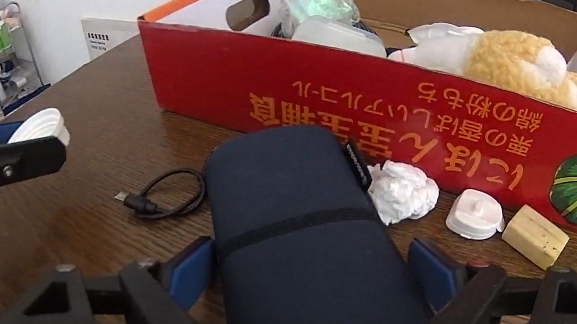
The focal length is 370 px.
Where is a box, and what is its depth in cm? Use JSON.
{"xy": [472, 134], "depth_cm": 15.9}
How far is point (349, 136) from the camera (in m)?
0.192
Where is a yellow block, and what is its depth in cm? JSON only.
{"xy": [531, 234], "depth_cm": 15.1}
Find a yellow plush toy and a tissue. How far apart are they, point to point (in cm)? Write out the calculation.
Yellow plush toy: at (512, 60), depth ≈ 14.7 cm
Tissue: at (400, 191), depth ≈ 16.3 cm
Offset in the image plane ≈ 7.8 cm
Depth offset = 16.3 − 14.7 = 1.6 cm
Distance = √(offset in the image plane² + depth offset²) = √(7.8² + 1.6²) = 8.0 cm
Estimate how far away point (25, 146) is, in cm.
13.1
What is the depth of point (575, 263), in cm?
14.9
